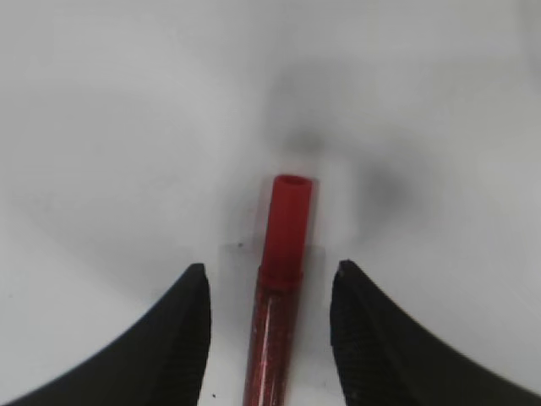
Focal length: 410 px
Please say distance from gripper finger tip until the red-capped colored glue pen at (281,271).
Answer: Around 0.5 cm, I'd say.
